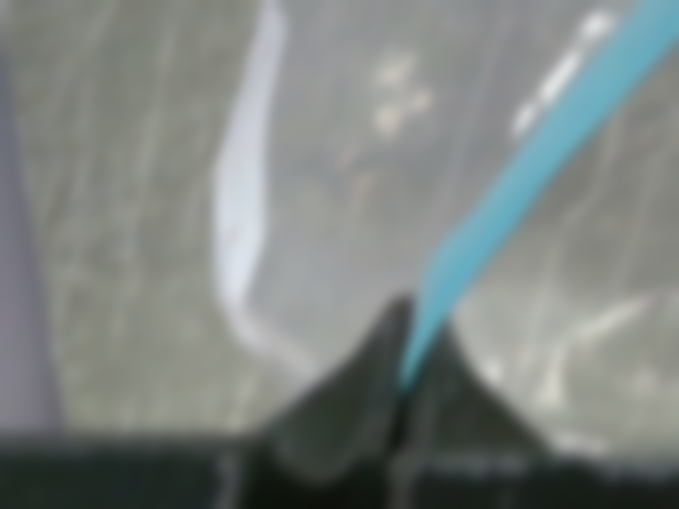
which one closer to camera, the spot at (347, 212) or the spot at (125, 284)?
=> the spot at (347, 212)
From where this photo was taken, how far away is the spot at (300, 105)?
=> roughly 35.1cm
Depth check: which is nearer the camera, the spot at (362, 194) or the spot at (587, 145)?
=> the spot at (587, 145)
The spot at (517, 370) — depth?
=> roughly 32.2cm
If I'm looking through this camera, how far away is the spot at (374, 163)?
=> roughly 33.5cm
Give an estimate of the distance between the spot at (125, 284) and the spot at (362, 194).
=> roughly 17.7cm
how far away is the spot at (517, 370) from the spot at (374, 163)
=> roughly 11.7cm
